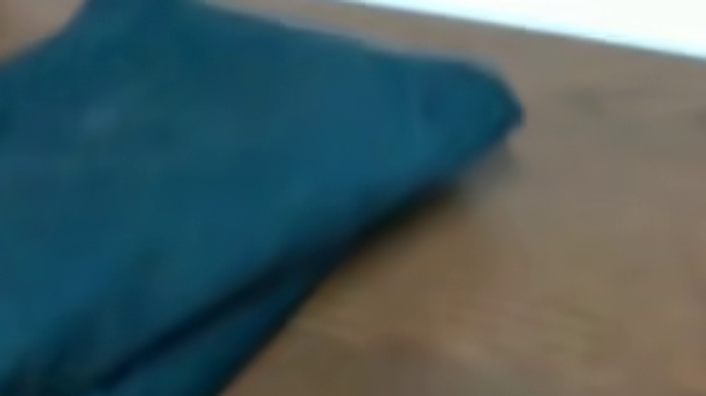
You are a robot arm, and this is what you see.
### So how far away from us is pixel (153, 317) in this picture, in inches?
12.6

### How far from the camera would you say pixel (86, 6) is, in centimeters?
50.6

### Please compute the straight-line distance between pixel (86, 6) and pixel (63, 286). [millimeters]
250

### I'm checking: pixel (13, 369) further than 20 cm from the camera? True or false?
true

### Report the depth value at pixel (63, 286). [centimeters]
30.6

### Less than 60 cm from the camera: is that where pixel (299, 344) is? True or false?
true

